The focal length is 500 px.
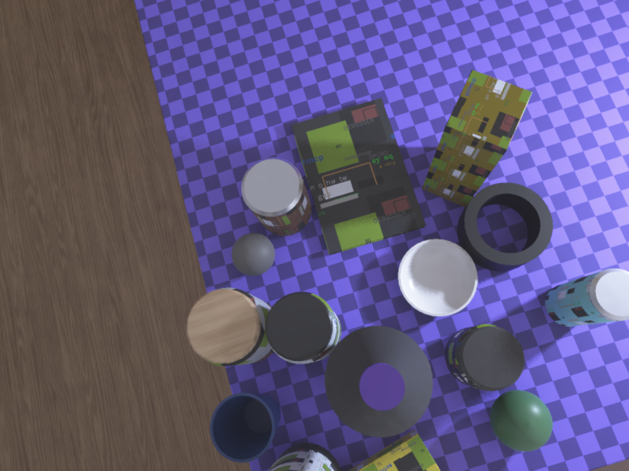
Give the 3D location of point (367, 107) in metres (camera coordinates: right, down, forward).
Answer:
(0.075, -0.181, 0.701)

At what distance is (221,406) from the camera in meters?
0.536

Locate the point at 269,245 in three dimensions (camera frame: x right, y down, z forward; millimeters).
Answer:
(-58, 13, 637)

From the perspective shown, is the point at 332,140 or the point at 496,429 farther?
the point at 332,140

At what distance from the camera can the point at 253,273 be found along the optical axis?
0.636 meters

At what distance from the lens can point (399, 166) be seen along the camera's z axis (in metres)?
0.677

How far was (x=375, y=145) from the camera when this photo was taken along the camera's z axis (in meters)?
0.687

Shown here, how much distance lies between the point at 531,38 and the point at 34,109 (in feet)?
5.796

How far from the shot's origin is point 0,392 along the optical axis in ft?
5.285

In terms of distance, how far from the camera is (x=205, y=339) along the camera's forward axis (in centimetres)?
51.9

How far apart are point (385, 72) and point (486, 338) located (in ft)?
1.330

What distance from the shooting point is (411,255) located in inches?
25.31

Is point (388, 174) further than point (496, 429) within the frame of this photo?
Yes

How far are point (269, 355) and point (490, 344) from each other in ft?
0.883

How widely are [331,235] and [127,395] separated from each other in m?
1.207

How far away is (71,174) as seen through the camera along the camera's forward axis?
5.789ft

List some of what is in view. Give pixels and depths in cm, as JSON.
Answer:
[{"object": "can", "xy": [590, 299], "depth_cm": 50.2}, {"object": "ball", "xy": [520, 421], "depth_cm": 54.2}, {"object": "bowl", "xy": [437, 277], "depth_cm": 64.6}, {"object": "jar", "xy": [302, 328], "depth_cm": 50.2}]

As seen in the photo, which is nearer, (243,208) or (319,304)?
(319,304)
